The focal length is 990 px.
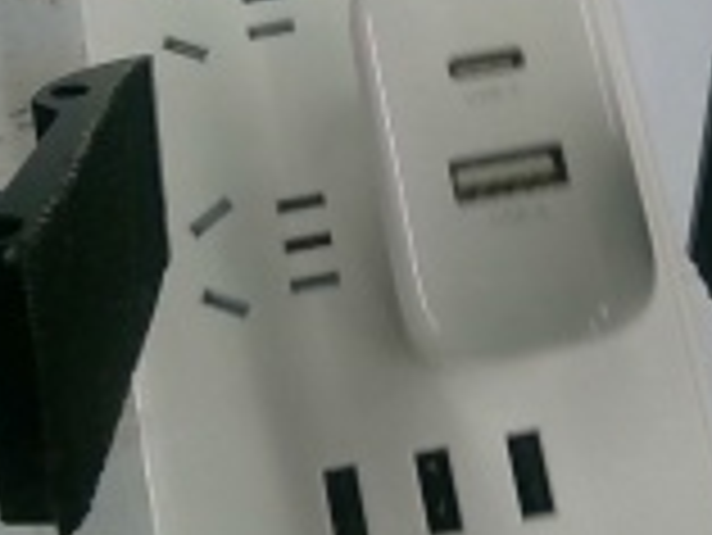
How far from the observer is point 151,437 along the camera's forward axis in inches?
5.98

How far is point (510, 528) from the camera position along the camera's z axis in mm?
148

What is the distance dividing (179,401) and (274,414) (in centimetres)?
1.5

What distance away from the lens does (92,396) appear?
0.09 m

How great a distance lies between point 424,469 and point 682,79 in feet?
0.30

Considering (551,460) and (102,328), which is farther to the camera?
(551,460)

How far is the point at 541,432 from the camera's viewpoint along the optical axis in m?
0.15

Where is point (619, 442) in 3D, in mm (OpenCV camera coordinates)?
(39, 26, 148)

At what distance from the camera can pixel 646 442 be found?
0.15 metres

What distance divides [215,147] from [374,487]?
0.190 ft

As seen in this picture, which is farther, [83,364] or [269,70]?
[269,70]

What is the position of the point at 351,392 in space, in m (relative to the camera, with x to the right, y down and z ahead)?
(-0.001, 0.019, 0.151)

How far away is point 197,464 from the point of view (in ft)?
0.49

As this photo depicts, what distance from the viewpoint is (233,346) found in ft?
0.50

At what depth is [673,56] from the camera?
185 millimetres

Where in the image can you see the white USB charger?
(501,142)

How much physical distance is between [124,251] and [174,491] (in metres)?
0.06
